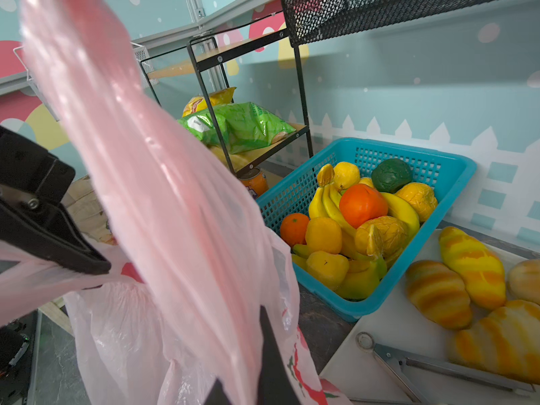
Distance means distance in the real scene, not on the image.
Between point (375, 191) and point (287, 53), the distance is 399 mm.
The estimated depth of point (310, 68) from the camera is 544 mm.
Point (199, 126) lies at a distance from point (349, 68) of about 338 mm.
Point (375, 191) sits 403 mm from the camera.
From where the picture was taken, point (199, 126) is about 365 mm away.
